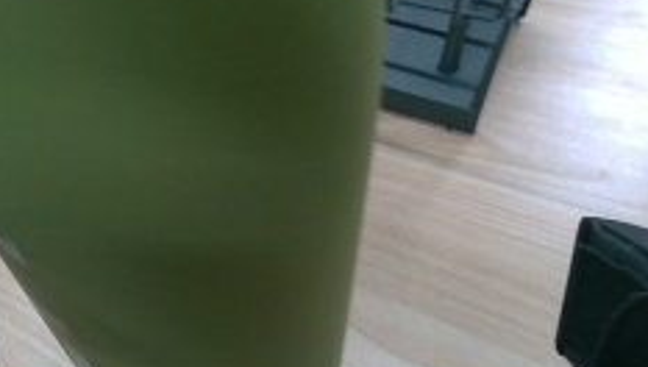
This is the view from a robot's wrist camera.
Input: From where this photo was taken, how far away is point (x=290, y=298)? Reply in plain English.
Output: From the lens, point (x=290, y=298) is about 0.108 m away.
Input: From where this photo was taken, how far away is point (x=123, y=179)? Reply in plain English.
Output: From the lens, point (x=123, y=179) is about 0.078 m away.
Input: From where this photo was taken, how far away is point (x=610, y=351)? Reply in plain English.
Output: From the lens, point (x=610, y=351) is about 0.084 m away.
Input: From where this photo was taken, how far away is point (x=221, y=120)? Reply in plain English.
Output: From the lens, point (x=221, y=120) is about 0.076 m away.
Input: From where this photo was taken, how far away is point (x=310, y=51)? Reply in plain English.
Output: From the lens, point (x=310, y=51) is about 0.078 m away.
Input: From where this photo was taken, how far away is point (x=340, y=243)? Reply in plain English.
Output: From the lens, point (x=340, y=243) is about 0.110 m away.
